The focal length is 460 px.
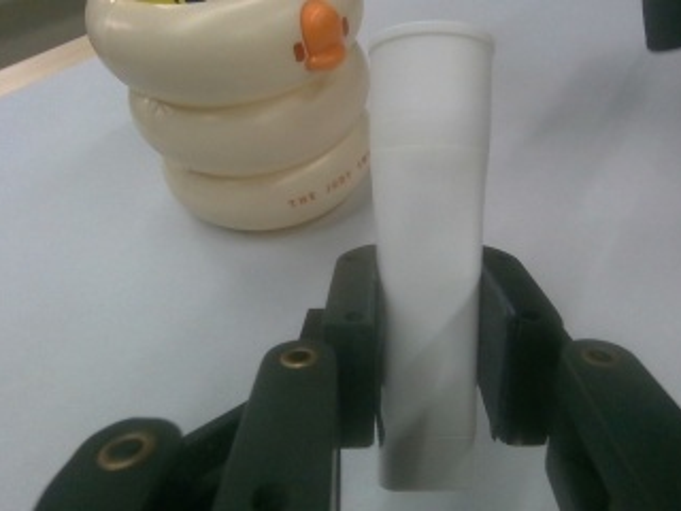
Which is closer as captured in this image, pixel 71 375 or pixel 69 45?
pixel 71 375

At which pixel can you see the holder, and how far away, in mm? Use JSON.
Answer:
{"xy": [247, 118], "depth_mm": 170}

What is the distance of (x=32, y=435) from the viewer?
6.63 inches

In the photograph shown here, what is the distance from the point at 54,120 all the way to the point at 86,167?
64mm

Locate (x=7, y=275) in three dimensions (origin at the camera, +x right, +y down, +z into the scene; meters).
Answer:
(-0.150, 0.009, 0.221)

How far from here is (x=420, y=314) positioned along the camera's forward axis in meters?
0.079

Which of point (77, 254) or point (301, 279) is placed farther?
point (77, 254)

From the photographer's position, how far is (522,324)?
0.068 m

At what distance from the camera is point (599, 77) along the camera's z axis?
0.273 metres

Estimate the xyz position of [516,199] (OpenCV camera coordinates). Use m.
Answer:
(0.084, -0.027, 0.214)

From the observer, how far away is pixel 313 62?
0.519 ft

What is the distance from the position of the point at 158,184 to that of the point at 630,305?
0.231m

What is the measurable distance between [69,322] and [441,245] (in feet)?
0.589

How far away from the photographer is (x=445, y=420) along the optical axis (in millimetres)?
85

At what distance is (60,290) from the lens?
21.1 centimetres

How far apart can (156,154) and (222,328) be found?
0.434ft

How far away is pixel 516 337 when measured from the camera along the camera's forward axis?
0.223ft

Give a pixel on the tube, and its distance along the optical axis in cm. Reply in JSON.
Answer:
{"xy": [428, 245], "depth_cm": 7.7}
